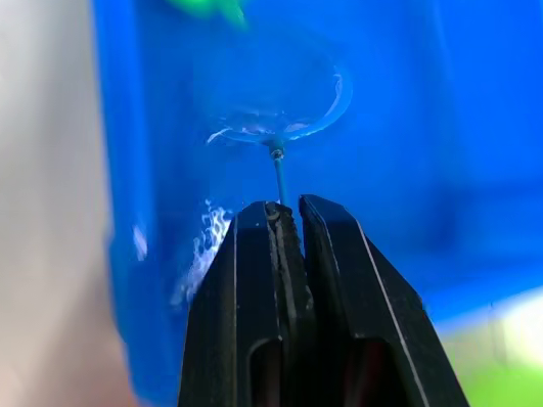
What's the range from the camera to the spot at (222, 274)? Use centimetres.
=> Somewhere near 6.4cm.
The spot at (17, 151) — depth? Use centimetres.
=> Around 14.7cm.
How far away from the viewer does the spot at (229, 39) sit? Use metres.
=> 0.170m.
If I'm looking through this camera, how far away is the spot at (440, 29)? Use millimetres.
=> Maybe 215mm.
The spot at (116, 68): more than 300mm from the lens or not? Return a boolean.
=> false
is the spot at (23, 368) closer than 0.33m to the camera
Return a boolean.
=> true
